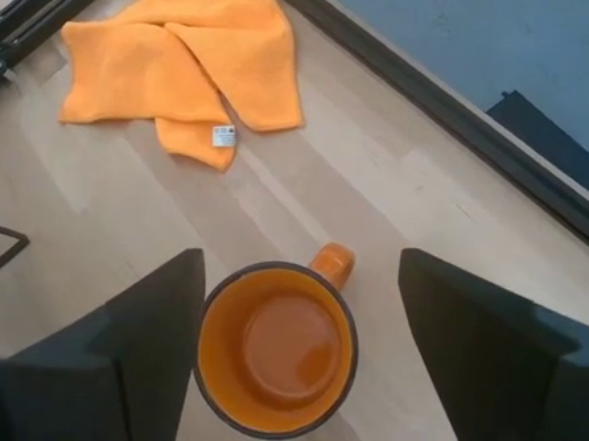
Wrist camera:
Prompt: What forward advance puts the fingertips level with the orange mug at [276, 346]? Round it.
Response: About 0.20 metres.

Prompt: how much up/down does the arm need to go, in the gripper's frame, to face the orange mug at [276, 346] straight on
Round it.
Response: Down: 0.18 metres.

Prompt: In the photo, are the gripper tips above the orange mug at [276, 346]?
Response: Yes.

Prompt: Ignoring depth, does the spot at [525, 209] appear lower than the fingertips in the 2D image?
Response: No.

